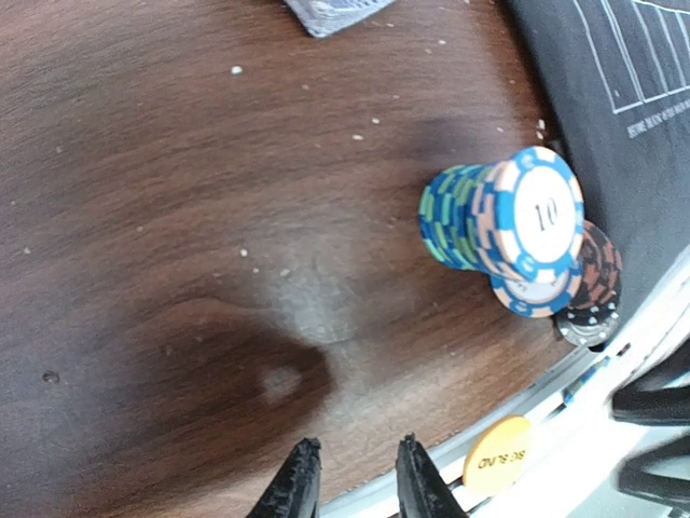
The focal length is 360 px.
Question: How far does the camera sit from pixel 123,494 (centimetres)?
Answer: 10

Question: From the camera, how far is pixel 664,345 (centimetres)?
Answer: 24

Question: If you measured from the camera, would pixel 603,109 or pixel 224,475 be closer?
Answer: pixel 224,475

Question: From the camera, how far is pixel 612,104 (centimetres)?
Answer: 17

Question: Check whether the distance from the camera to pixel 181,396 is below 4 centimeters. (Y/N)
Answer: N

